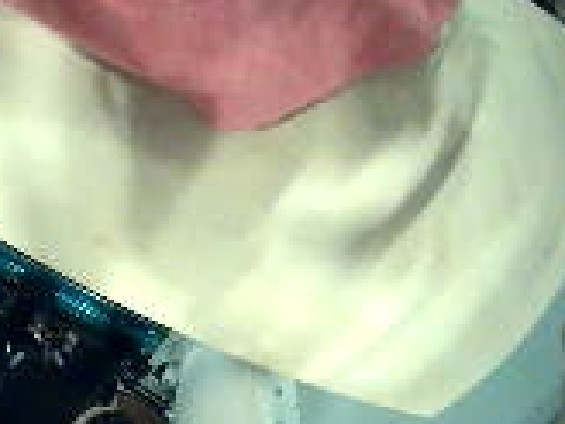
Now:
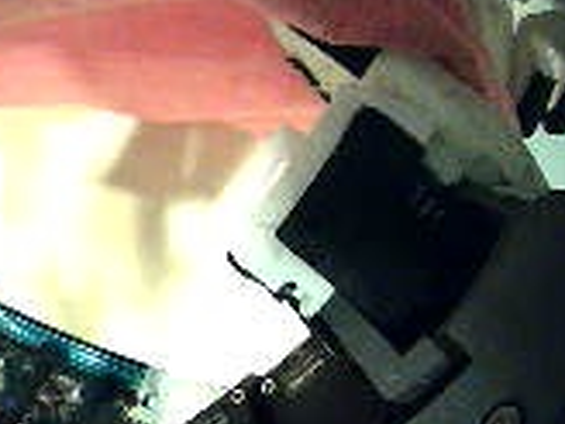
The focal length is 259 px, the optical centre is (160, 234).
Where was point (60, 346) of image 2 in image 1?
[45, 282]
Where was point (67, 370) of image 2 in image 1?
[59, 315]
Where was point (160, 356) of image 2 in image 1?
[199, 323]
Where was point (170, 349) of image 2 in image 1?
[220, 314]
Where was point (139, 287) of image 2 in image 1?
[182, 188]
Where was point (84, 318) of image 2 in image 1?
[71, 243]
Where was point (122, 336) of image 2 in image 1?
[136, 281]
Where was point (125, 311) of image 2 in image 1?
[147, 237]
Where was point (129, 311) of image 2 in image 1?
[154, 237]
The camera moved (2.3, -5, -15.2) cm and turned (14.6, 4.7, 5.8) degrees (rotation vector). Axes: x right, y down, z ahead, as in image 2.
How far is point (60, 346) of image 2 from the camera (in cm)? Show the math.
Same point in image 1: (45, 282)
Lens distortion: too large to triangulate
Depth by eye ~ 39.3 cm
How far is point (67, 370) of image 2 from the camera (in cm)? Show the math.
Same point in image 1: (59, 315)
Lens distortion: too large to triangulate
Depth by eye ~ 40.7 cm
